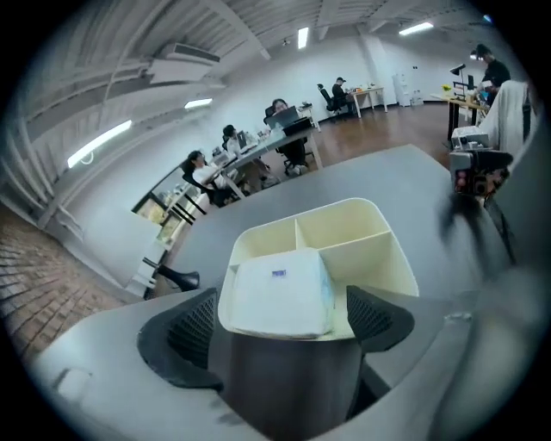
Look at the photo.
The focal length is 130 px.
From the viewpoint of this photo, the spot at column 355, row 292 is seven centimetres away.
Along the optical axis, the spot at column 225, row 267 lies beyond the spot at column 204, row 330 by forty-three centimetres.
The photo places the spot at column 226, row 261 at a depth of fifty-one centimetres.
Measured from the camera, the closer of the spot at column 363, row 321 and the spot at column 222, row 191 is the spot at column 363, row 321.
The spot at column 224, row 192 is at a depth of one hundred ninety-eight centimetres.
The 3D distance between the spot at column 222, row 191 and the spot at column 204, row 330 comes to two hundred sixteen centimetres.
